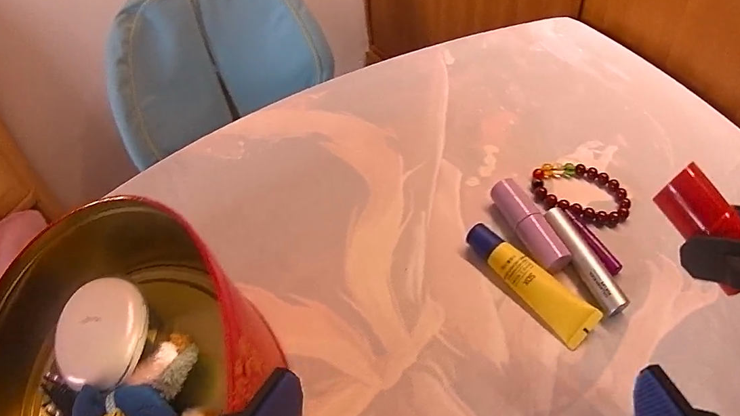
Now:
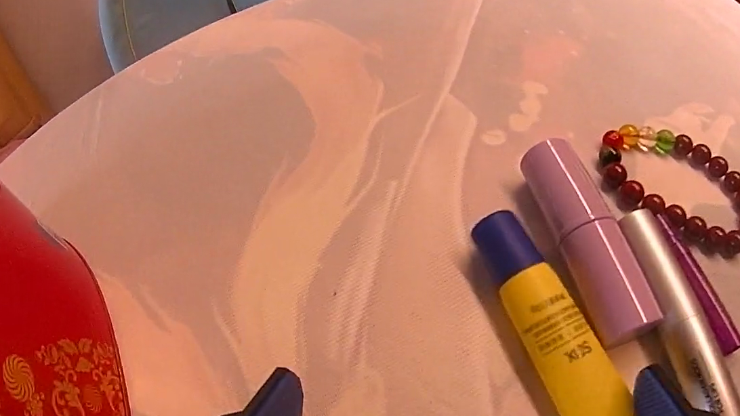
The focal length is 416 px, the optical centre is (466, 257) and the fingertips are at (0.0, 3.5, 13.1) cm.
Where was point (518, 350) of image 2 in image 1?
[503, 283]
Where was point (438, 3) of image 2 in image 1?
[420, 95]
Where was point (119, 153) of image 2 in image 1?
[219, 209]
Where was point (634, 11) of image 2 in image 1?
[550, 80]
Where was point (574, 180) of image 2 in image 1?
[518, 198]
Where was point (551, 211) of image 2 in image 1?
[509, 214]
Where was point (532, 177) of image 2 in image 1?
[497, 199]
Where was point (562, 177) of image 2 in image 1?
[512, 198]
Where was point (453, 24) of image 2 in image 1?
[434, 111]
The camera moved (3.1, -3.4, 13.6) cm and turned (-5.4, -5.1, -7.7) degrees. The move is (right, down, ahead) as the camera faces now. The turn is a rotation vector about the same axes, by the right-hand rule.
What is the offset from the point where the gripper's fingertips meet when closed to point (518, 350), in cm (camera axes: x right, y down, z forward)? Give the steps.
Same point in image 1: (503, 283)
Lens distortion: small
Without the rotation = (503, 283) rotated by (5.4, 5.1, 7.7) degrees = (539, 251)
Parallax in y = 251 - 350 = -99 px
Pixels from centre = 251 - 257 = -6 px
Depth = (focal length × move down - pixels from centre × move ahead) / parallax = (416 × (-3.4) - (-6) × 13.6) / (-99) = (-1414.4 - (-81.6)) / (-99) = -1332.8 / (-99) = 13.5 cm
Right of the camera = (x - centre x) × depth / focal length = (518 - 466) × 13.5 / 416 = 1.7 cm
Down from the camera = (y - centre y) × depth / focal length = (350 - 257) × 13.5 / 416 = 3.0 cm
Offset = (right, down, depth) - fingertips = (1.7, 3.0, 13.5) - (0.0, 3.5, 13.1) = (1.7, -0.5, 0.4) cm
Between the fingers? yes
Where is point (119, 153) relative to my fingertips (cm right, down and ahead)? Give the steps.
Same point in image 1: (219, 209)
Lens distortion: too large to triangulate
Estimated depth ≈ 17.0 cm
Right of the camera ≈ -19.8 cm
Down from the camera ≈ -6.0 cm
Offset = (right, down, depth) - fingertips = (-19.8, -6.0, 17.0) - (0.0, 3.5, 13.1) = (-19.8, -9.5, 3.9) cm
Between the fingers? no
